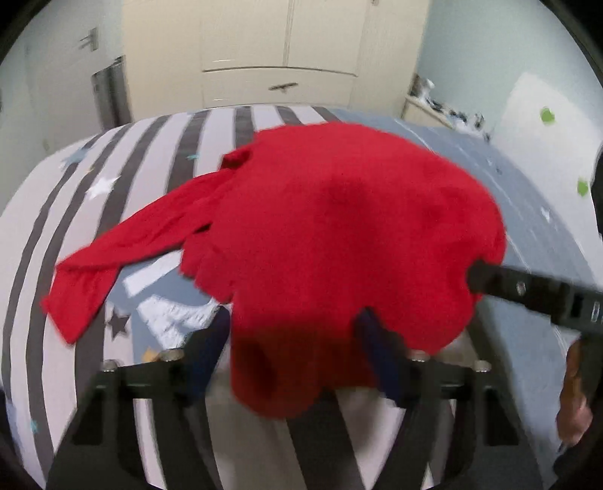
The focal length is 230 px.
Work out how much farther point 325,92 lies from the camera than point 140,334 does. Give it in m. 0.817 m
Depth reading at point 391,98 in m? 1.015 m
Now find how far point 325,92 is from point 398,305. Give it in m. 1.161 m
Camera distance of point 332,420 in m? 0.128 m
Work out how far point 398,305 is from the camera's viewpoint. Give it in m. 0.123 m
Okay, point 234,52 versus point 339,426: which one's closer to the camera? point 339,426
